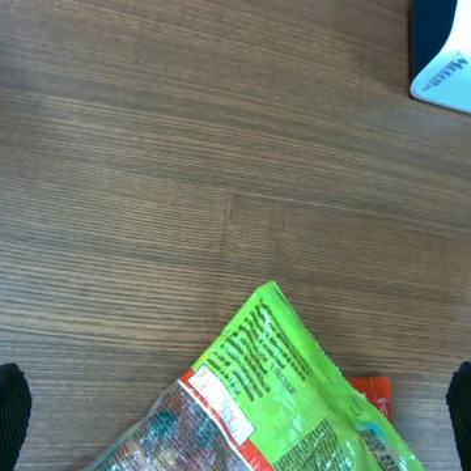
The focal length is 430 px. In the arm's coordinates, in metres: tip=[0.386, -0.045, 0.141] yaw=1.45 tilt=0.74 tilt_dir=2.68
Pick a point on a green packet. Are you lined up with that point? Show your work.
Green packet: at (262, 411)
Where the gripper would land if lowered vertically: (158, 357)
Error right in the picture ≈ 0.054 m
Error up in the picture ≈ -0.027 m
Picture right, in the arm's axes = (cos(yaw), sin(yaw)) = (cos(1.45), sin(1.45)) = (0.121, 0.993)
Picture up, in the arm's axes = (-sin(yaw), cos(yaw)) = (-0.993, 0.121)
Move = error right × picture right + error up × picture up = 0.054 × (0.121, 0.993) + (-0.027) × (-0.993, 0.121) = (0.033, 0.050) m
Target = tip + move = (0.386, -0.045) + (0.033, 0.050) = (0.419, 0.005) m
Length of the move = √(0.033² + 0.050²) = 0.060 m
Lined up (within 0.02 m)? 0.060 ≥ 0.02, so no
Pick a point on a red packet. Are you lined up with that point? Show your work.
Red packet: at (373, 385)
Where the gripper would land if lowered vertically: (158, 357)
Error right in the picture ≈ 0.136 m
Error up in the picture ≈ -0.018 m
Picture right, in the arm's axes = (cos(yaw), sin(yaw)) = (cos(1.45), sin(1.45)) = (0.121, 0.993)
Picture up, in the arm's axes = (-sin(yaw), cos(yaw)) = (-0.993, 0.121)
Move = error right × picture right + error up × picture up = 0.136 × (0.121, 0.993) + (-0.018) × (-0.993, 0.121) = (0.034, 0.133) m
Target = tip + move = (0.386, -0.045) + (0.034, 0.133) = (0.420, 0.088) m
Length of the move = √(0.034² + 0.133²) = 0.137 m
Lined up (within 0.02 m)? 0.137 ≥ 0.02, so no
